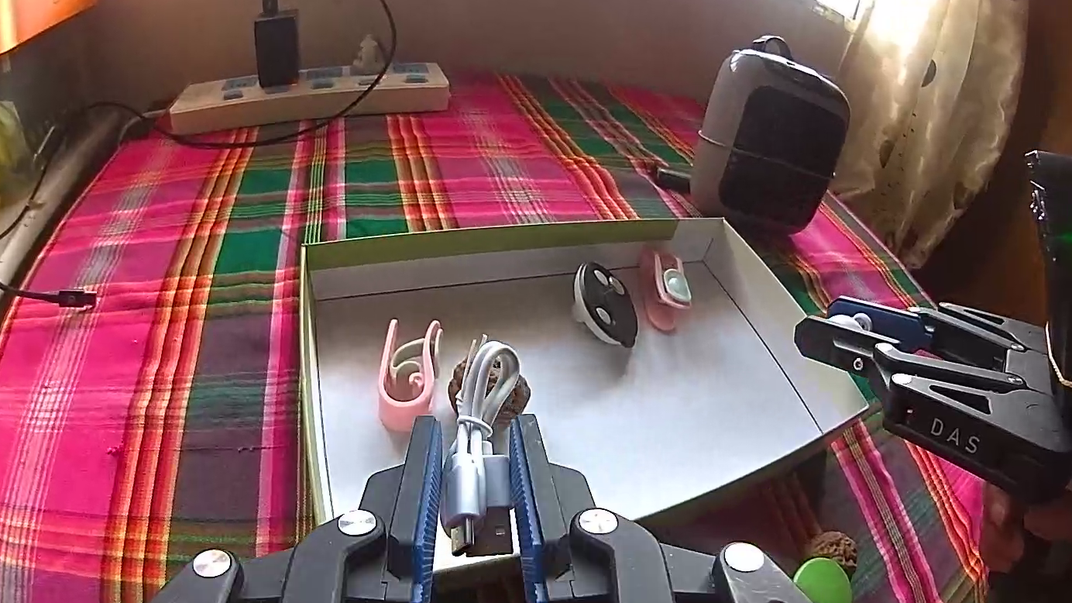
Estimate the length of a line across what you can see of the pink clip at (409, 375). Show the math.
True size: about 2.2 cm
Opposite edges: (379, 371), (435, 379)
Size in pixels = sqrt((435 - 379)^2 + (379 - 371)^2) = 57 px
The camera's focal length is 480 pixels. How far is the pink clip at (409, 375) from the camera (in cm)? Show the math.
Distance = focal length * true size / size in pixels = 480 * 2.2 / 57 = 18.5 cm
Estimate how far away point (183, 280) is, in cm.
22.8
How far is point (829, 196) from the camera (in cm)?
42.8
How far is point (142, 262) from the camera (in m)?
0.234
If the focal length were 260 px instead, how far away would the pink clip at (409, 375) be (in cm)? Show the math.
Distance = focal length * true size / size in pixels = 260 * 2.2 / 57 = 10.0 cm
